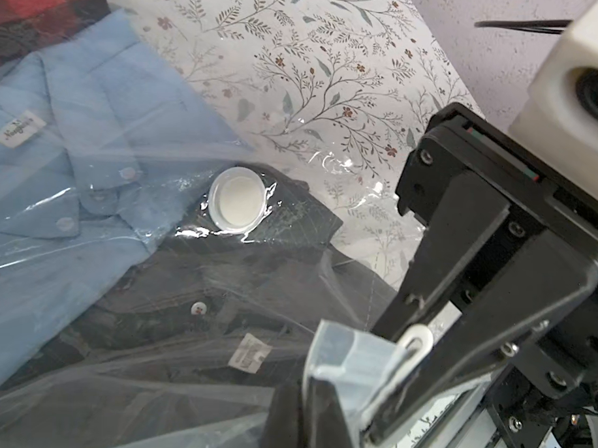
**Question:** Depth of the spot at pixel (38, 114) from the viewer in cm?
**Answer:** 35.4

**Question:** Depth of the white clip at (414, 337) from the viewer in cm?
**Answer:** 14.2

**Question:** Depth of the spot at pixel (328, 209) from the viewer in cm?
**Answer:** 46.8

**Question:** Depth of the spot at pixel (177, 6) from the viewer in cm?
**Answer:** 46.4

